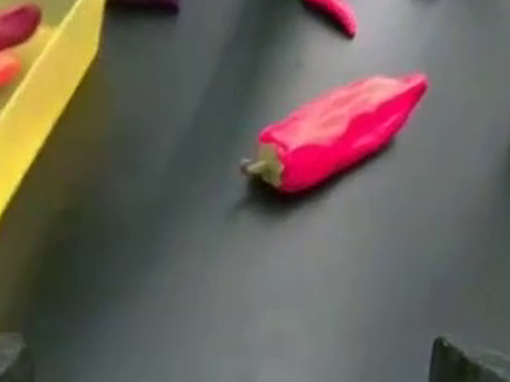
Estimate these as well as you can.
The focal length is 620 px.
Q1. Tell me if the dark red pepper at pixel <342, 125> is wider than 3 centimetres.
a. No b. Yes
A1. b

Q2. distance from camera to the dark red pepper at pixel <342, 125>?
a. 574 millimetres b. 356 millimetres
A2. b

